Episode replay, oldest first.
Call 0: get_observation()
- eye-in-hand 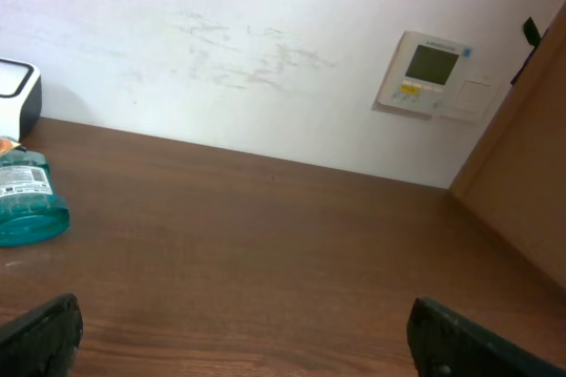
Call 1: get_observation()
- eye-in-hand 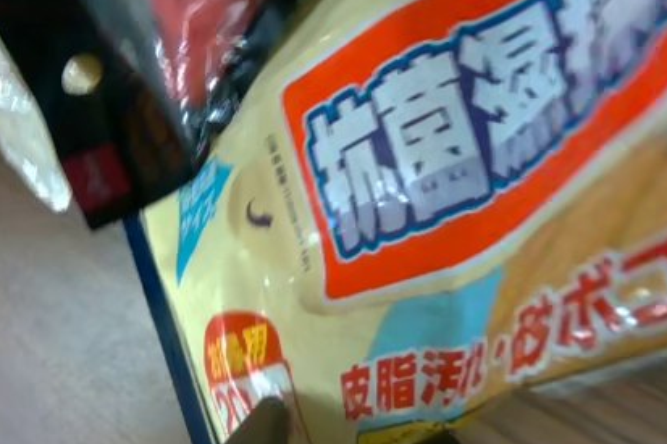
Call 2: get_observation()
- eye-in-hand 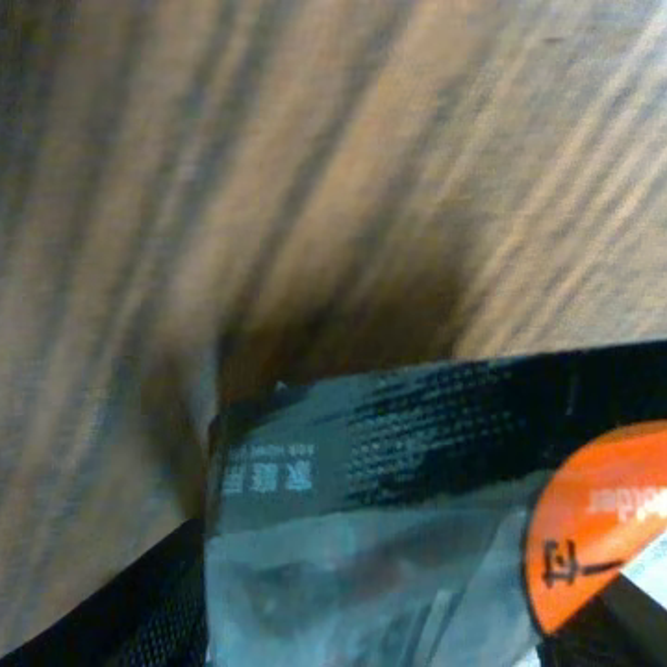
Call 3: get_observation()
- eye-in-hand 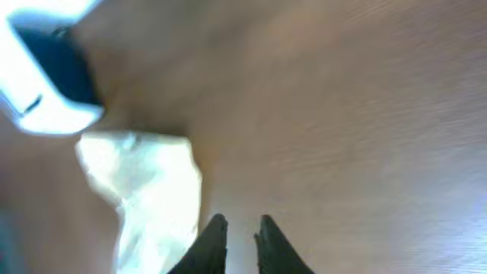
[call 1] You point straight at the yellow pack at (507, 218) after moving 2.7 centimetres right and 3.8 centimetres up.
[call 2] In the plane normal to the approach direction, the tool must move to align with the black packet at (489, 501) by 1.1 centimetres right and 3.4 centimetres up.
